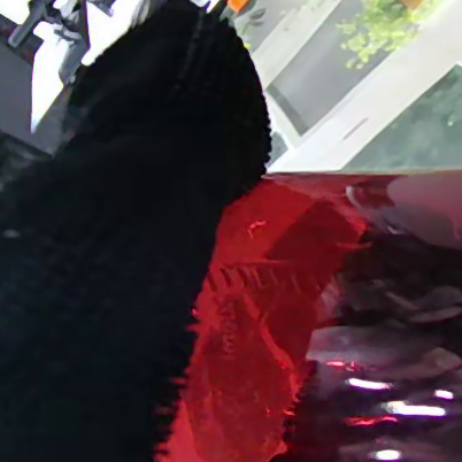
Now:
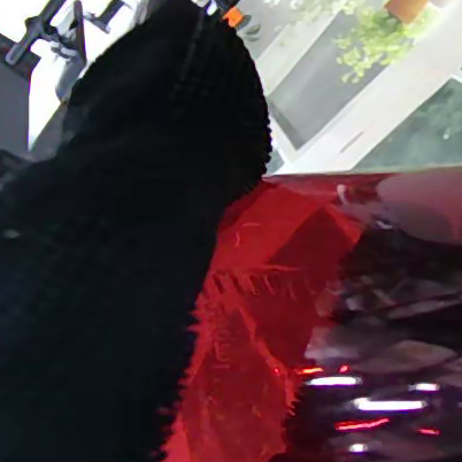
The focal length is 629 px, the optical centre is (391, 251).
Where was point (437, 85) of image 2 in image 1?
[442, 72]
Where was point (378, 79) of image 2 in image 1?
[383, 65]
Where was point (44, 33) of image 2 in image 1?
[47, 16]
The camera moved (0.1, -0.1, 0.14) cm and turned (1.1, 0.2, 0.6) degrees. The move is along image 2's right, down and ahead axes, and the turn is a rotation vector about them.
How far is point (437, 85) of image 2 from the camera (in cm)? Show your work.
Same point in image 1: (442, 72)
Lens distortion: small
Corrected for the turn = (442, 72) rotated by (-1.1, -0.2, -0.6) degrees = (438, 85)
Shift in x = 438 - 437 = 1 px, too small to triangulate
Depth ~ 73.4 cm
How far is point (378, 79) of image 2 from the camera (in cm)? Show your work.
Same point in image 1: (383, 65)
Lens distortion: small
Corrected for the turn = (383, 65) rotated by (-1.1, -0.2, -0.6) degrees = (379, 78)
Shift in x = 379 - 378 = 1 px, too small to triangulate
Depth ~ 80.5 cm
